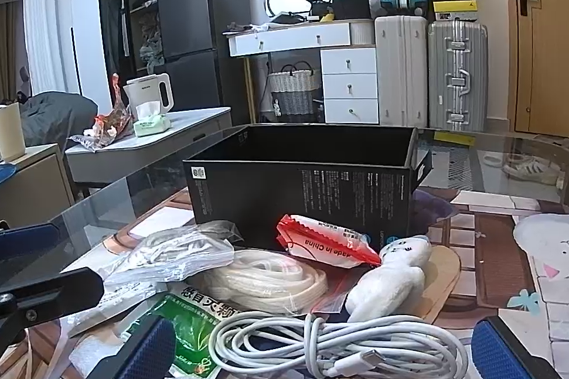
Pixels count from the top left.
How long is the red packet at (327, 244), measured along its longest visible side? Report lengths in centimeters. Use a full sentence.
The actual length of the red packet at (327, 244) is close to 6.4 cm.

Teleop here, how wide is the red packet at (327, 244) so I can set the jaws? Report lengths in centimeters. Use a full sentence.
The physical width of the red packet at (327, 244) comes out to 2.3 cm.

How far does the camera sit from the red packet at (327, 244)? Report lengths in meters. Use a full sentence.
The red packet at (327, 244) has a depth from the camera of 0.209 m.

